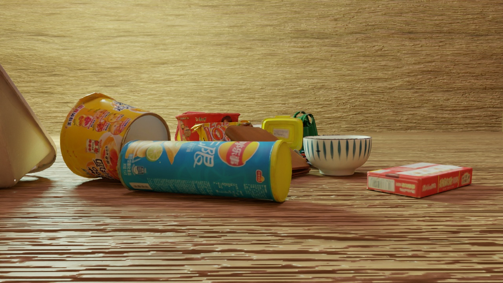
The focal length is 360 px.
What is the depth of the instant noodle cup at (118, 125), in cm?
56.1
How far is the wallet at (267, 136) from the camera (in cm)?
62.3
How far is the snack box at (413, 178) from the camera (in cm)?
50.0
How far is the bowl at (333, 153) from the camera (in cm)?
63.0
